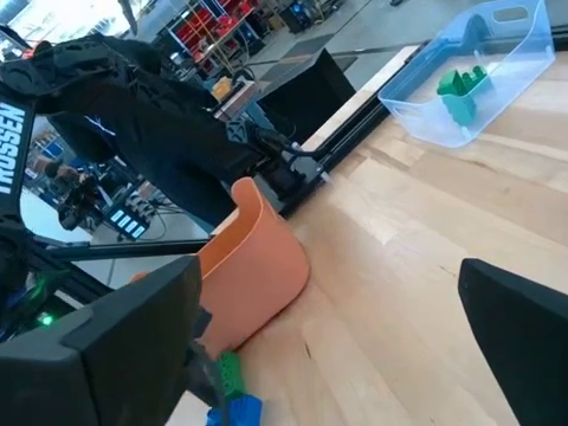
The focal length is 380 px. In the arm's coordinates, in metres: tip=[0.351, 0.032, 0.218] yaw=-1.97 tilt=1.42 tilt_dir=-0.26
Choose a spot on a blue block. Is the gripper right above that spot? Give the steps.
Blue block: pixel (238, 411)
Going straight down, the gripper lands: below the picture
Gap right in the picture: about -0.259 m
Gap up in the picture: about 0.140 m
Picture right, in the arm's axes = (cos(yaw), sin(yaw)) = (cos(-1.97), sin(-1.97)) = (-0.389, -0.921)
Picture up, in the arm's axes = (-sin(yaw), cos(yaw)) = (0.921, -0.389)
Move = gap right * picture right + gap up * picture up = -0.259 * (-0.389, -0.921) + 0.140 * (0.921, -0.389) = (0.230, 0.184) m
Goal = tip + move = (0.351, 0.032) + (0.230, 0.184) = (0.581, 0.216) m
Length of the move = sqrt(0.230^2 + 0.184^2) = 0.295 m
Lined up (within 0.02 m)? 0.295 >= 0.02, so no
